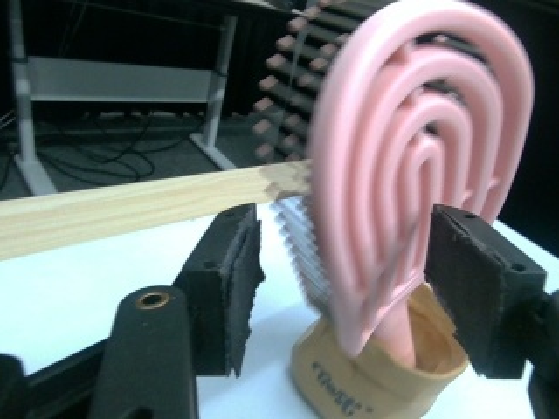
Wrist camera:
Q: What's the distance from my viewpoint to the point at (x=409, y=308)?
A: 22.7 centimeters
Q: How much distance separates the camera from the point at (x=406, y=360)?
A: 17.5 centimeters
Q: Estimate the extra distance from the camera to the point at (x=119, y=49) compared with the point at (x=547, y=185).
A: 42.2 centimeters
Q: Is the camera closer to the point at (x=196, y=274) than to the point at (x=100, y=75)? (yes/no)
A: yes
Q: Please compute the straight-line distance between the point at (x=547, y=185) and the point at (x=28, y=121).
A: 173.0 centimeters
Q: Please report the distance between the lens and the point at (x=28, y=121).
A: 138.4 centimeters
